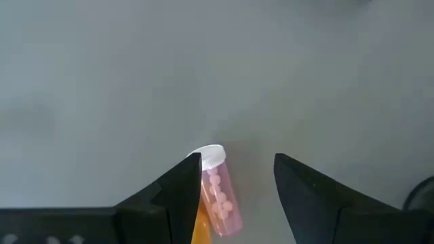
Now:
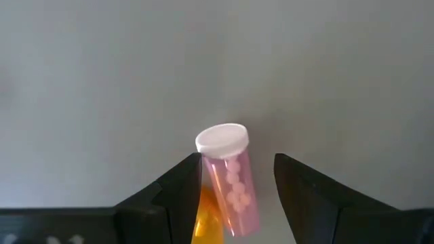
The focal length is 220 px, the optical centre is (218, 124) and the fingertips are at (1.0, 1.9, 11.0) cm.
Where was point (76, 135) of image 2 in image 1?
[93, 152]
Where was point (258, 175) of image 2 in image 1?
[236, 187]
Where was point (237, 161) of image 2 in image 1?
[217, 175]
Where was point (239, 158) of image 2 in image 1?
[218, 172]
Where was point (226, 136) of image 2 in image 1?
[207, 154]
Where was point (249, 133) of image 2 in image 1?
[226, 150]
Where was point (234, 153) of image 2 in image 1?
[215, 166]
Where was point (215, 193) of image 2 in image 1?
[204, 202]
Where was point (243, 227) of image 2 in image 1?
[228, 230]
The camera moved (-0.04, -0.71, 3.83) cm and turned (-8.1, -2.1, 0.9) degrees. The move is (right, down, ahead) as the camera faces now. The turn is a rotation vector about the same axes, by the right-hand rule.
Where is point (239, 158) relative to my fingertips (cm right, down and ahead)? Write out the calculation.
Match in image 1: (218, 172)
Lens distortion: small
Corrected for the turn = (218, 172) rotated by (8.1, 2.1, -0.9) degrees = (226, 140)
Shift in y = 140 - 158 = -18 px
Pixels from centre = 140 - 124 = 16 px
Depth = (focal length × move down - pixels from centre × move ahead) / shift = (220 × (-0.71) - 16 × 3.83) / (-18) = (-156.2 - 61.28) / (-18) = -217.48 / (-18) = 12.1 cm
Right of the camera = (x - centre x) × depth / focal length = (239 - 218) × 12.1 / 220 = 1.2 cm
Down from the camera = (y - centre y) × depth / focal length = (158 - 124) × 12.1 / 220 = 1.9 cm
Offset = (right, down, depth) - fingertips = (1.2, 1.9, 12.1) - (1.0, 1.9, 11.0) = (0.2, 0.0, 1.1) cm
Would the fingertips close on that exact spot? maybe
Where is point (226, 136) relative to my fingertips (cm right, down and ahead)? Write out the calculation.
Match in image 1: (207, 154)
Lens distortion: small
Corrected for the turn = (207, 154) rotated by (8.1, 2.1, -0.9) degrees = (215, 123)
Shift in y = 123 - 136 = -13 px
Pixels from centre = 123 - 124 = -1 px
Depth = (focal length × move down - pixels from centre × move ahead) / shift = (220 × (-0.71) - (-1) × 3.83) / (-13) = (-156.2 - (-3.83)) / (-13) = -152.37 / (-13) = 11.7 cm
Right of the camera = (x - centre x) × depth / focal length = (226 - 218) × 11.7 / 220 = 0.4 cm
Down from the camera = (y - centre y) × depth / focal length = (136 - 124) × 11.7 / 220 = 0.6 cm
Offset = (right, down, depth) - fingertips = (0.4, 0.6, 11.7) - (1.0, 1.9, 11.0) = (-0.6, -1.3, 0.7) cm
Would the fingertips close on that exact spot? maybe
